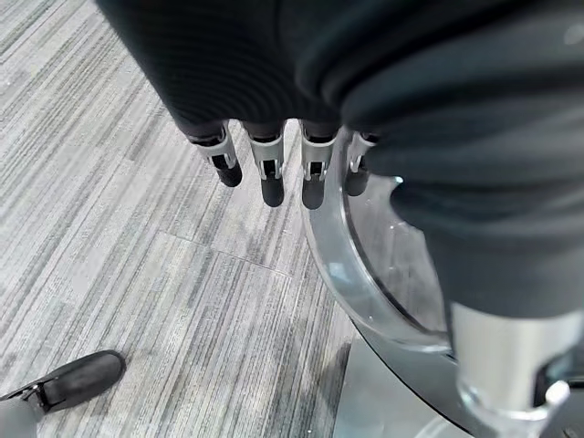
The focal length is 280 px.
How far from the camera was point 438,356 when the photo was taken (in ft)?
0.92

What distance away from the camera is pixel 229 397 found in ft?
1.64

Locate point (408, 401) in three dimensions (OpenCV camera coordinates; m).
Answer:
(0.150, 0.226, 0.387)

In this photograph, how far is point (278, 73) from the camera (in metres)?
0.06

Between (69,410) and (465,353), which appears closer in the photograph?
(465,353)

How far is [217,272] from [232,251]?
0.05 metres

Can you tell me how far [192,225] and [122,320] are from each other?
0.672ft

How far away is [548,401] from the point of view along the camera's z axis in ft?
0.23

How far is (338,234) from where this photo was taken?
0.29 m

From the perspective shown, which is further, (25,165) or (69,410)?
(25,165)

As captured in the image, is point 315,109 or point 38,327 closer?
point 315,109

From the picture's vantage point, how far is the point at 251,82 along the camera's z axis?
0.224 feet

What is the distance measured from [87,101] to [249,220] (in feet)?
1.36

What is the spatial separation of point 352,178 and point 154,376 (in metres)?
0.51

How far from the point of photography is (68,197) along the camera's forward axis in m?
0.52

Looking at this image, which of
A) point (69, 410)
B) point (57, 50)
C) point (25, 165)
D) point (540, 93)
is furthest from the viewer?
point (57, 50)

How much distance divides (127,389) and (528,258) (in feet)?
1.87

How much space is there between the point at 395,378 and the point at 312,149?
1.362 feet

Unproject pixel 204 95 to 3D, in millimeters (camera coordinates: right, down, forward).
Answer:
(-24, -36, 73)

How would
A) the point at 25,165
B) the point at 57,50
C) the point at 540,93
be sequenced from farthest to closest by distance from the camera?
the point at 57,50
the point at 25,165
the point at 540,93

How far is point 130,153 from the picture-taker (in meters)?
0.58

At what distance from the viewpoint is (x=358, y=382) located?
1.637 ft

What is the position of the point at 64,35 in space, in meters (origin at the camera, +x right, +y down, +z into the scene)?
(-0.522, -0.450, 0.622)
